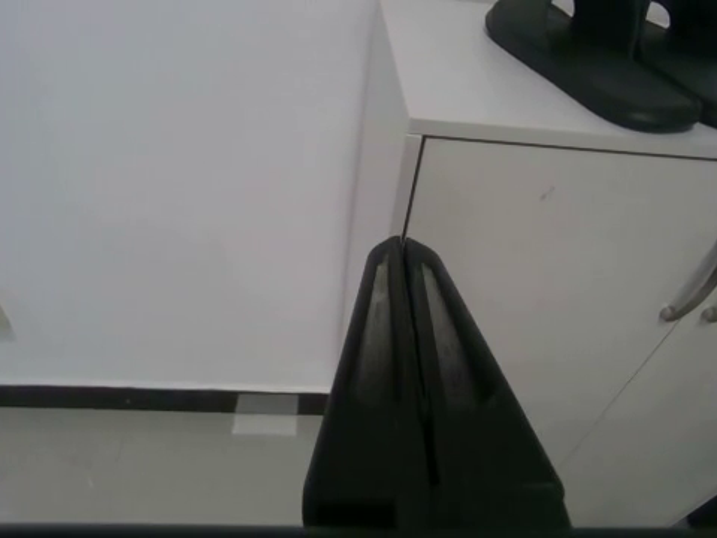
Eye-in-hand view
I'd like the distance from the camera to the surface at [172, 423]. 0.991 m
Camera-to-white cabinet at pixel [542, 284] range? 0.397 m
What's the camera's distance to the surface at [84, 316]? 0.827 m
